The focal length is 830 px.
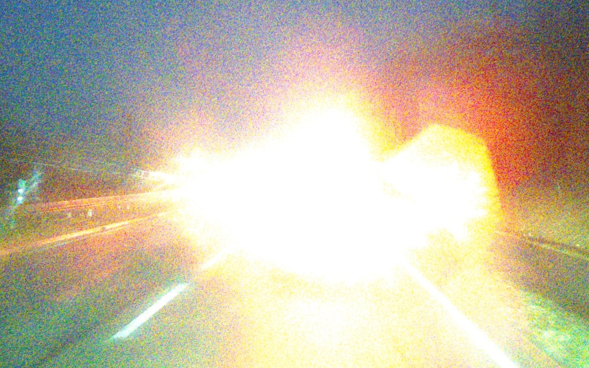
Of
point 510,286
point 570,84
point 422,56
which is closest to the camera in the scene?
point 510,286

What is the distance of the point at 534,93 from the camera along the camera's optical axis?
34.8 m

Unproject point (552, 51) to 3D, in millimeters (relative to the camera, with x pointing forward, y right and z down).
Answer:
(27324, 8652, -4250)

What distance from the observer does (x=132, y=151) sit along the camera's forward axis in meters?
47.3

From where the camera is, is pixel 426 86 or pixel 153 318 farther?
pixel 426 86

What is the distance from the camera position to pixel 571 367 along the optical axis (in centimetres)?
661

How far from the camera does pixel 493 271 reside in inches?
495

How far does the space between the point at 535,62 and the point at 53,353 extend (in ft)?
105

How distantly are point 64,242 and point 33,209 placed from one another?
1.07 meters

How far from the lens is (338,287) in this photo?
11114 millimetres

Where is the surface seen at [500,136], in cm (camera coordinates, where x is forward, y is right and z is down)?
(4011, 1011, -222)

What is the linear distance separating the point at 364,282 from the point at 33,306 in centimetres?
413

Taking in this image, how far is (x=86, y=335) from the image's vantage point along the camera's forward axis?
8.26 m

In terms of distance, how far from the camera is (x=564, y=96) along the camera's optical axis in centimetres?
2696

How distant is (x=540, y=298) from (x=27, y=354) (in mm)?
5744

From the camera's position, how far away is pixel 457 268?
13431 mm

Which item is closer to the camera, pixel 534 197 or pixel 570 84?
pixel 570 84

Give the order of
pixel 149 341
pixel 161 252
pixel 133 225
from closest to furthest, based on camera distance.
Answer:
pixel 149 341 → pixel 161 252 → pixel 133 225

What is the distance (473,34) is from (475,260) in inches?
1125

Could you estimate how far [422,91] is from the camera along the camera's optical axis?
53424mm

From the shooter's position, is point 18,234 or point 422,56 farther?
point 422,56

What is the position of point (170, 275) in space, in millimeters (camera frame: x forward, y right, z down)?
(13243, -1939, 1376)

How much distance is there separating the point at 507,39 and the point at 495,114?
11.8ft
